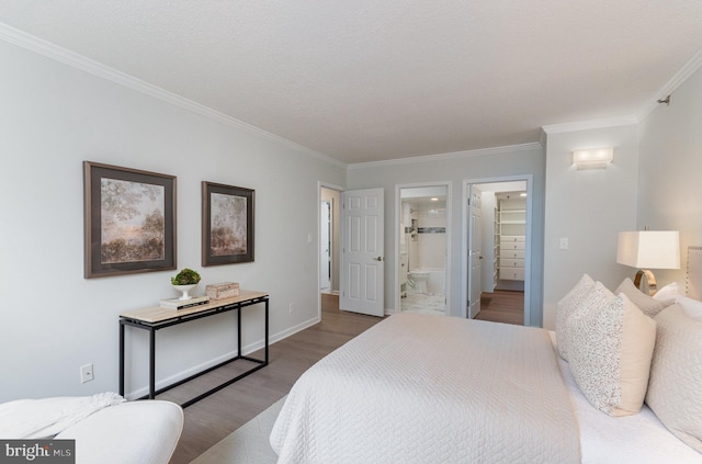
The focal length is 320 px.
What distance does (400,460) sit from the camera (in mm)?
1316

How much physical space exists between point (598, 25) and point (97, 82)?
3.22 m

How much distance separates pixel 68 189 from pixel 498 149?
4.53 meters

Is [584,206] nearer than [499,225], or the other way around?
[584,206]

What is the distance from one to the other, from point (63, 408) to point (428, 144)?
4039 mm

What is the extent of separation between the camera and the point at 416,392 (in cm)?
141

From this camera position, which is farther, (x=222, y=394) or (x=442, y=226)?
(x=442, y=226)

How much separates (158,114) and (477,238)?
4426mm

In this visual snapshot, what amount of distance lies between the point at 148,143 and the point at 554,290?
4.15 metres

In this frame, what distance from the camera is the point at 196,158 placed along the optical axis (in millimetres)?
2934

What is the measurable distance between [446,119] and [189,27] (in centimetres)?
236

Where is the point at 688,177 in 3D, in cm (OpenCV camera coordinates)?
(232, -38, 217)

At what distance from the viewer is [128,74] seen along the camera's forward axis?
2.34m

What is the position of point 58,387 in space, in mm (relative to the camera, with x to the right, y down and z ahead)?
(-1910, 1018, 2066)

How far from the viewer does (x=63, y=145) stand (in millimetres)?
2080

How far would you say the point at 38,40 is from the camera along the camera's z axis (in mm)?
1922

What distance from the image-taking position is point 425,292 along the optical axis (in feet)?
22.9

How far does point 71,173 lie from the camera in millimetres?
2119

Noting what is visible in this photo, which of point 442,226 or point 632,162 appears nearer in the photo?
point 632,162

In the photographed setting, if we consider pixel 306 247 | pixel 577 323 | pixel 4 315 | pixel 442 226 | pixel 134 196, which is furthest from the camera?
pixel 442 226

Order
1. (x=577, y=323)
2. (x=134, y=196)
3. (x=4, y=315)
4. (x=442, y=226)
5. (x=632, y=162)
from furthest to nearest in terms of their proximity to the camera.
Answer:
1. (x=442, y=226)
2. (x=632, y=162)
3. (x=134, y=196)
4. (x=4, y=315)
5. (x=577, y=323)

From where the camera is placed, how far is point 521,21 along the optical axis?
1728 millimetres

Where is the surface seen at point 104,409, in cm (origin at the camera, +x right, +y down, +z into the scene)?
(-103, 75, 133)
